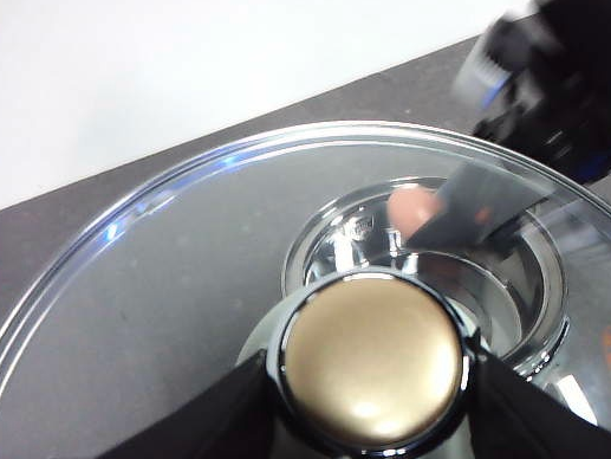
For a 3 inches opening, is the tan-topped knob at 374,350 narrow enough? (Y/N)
Y
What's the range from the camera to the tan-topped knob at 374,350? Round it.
Maybe 4 inches.
